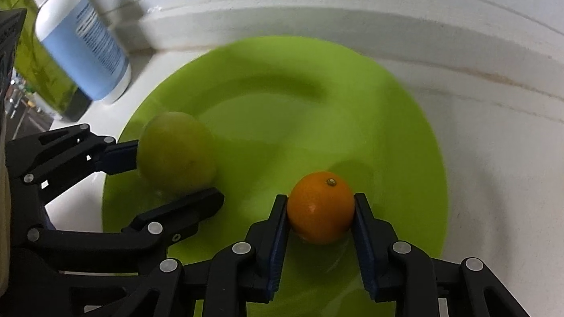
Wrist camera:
I'd like to know the width of the small orange fruit at (x=320, y=209). I need it in meters. Just the number.
Answer:
0.031
how far away is the small orange fruit at (x=320, y=209) from the camera in this shot
I need it in meters. Just the number.
Answer:
0.106
What distance separates the plate at (x=289, y=107) from the small orange fruit at (x=320, y=209), in meters? Just the number.
Answer:
0.078
